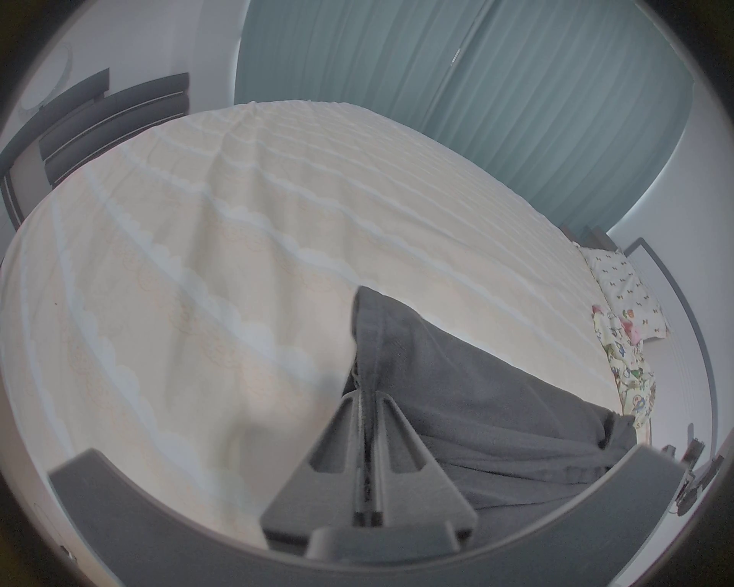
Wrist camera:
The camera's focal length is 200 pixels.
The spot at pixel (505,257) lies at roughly 11 in from the camera.
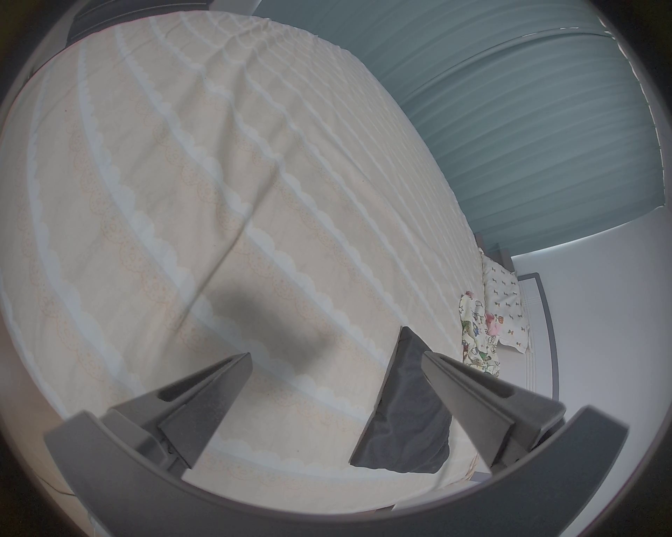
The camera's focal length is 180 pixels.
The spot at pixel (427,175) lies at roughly 24 in from the camera.
